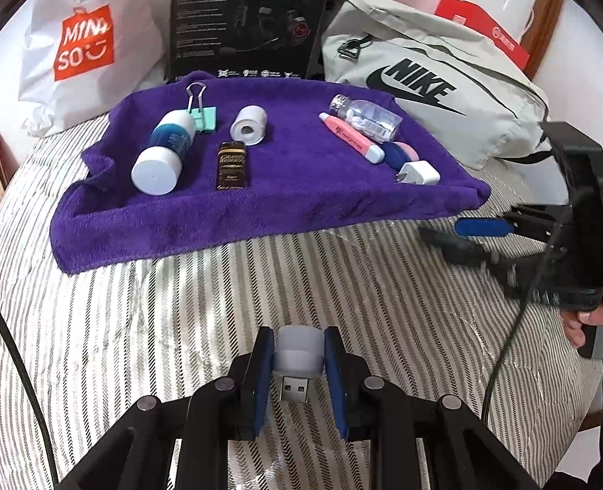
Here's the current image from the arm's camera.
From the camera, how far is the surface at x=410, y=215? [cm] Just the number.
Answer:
20.2
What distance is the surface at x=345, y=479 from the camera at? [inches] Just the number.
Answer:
3.5
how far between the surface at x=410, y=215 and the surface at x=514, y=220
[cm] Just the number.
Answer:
10.6
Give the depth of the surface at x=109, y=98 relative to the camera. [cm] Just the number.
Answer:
22.6
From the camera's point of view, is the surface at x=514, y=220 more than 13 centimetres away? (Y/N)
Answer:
Y
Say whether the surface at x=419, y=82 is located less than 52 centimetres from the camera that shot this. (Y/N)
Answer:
Y
